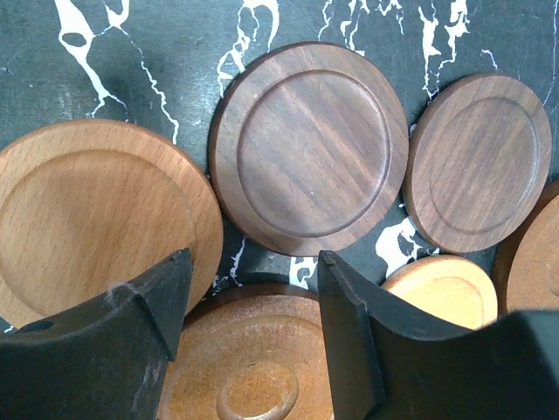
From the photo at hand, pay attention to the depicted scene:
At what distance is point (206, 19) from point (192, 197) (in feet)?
0.217

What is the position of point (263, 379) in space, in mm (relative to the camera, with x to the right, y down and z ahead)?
(-8, 80, 177)

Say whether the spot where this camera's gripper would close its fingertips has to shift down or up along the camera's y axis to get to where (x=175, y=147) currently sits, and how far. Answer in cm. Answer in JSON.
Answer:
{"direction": "up", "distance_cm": 4.2}

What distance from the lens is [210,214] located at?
15.1 cm

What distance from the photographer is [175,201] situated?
0.477ft

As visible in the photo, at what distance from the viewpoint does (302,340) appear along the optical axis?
0.579ft

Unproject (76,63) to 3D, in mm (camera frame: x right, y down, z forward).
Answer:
(-70, -51, 129)

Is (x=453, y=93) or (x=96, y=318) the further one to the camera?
(x=453, y=93)

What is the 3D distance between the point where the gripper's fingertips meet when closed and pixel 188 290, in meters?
0.027

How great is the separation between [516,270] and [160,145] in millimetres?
198

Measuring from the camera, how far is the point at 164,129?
0.144 m

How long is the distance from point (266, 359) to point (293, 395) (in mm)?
26

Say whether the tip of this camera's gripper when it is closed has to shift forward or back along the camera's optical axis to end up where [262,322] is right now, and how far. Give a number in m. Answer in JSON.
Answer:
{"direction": "forward", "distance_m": 0.018}

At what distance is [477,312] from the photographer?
214mm

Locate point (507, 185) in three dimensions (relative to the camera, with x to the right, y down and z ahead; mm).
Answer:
(120, -13, 200)

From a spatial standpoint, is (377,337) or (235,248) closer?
(377,337)

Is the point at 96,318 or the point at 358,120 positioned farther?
the point at 358,120

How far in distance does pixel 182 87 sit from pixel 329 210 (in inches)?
3.13

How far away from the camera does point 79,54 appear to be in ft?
0.423

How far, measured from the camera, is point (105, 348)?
70 millimetres

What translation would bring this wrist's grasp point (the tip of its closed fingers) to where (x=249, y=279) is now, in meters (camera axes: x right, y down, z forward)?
(-0.003, 0.012, 0.022)

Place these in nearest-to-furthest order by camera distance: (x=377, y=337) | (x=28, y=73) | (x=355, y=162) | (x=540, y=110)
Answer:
(x=377, y=337) → (x=28, y=73) → (x=355, y=162) → (x=540, y=110)

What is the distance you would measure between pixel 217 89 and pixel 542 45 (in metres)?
0.167

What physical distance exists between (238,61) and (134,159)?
5.5 cm

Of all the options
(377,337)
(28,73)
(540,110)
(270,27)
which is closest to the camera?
(377,337)

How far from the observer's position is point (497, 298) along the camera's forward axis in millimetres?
219

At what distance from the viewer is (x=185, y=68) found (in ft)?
0.463
